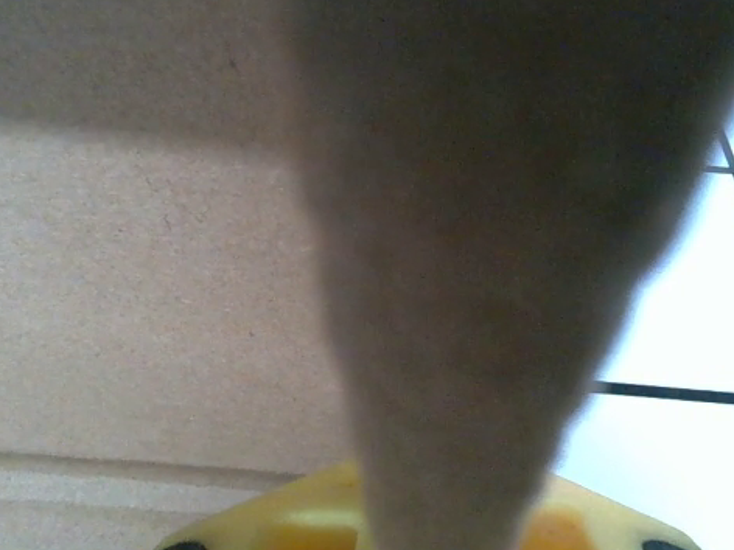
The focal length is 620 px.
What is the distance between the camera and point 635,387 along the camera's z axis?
6.87 inches

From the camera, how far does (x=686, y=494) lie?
6.14 inches

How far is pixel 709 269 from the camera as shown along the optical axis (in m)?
0.201

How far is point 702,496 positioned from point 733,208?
114mm

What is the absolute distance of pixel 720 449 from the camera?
0.163 meters

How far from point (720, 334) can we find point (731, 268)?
1.17 inches

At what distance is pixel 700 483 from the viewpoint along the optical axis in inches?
6.20

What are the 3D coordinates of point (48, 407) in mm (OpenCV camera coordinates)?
(-80, 34, 161)

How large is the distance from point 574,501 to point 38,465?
139 mm

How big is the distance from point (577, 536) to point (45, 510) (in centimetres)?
13.4

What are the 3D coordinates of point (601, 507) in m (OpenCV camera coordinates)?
(0.028, 0.028, 0.073)

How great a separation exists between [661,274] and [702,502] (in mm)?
75

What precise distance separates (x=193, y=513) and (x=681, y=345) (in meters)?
0.146

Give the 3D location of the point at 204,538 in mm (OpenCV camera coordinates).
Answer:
(-18, 29, 70)

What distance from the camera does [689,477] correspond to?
15.9cm

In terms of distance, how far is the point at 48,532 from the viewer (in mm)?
151

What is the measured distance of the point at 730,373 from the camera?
17.7 centimetres

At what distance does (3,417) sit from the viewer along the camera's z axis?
0.162 m
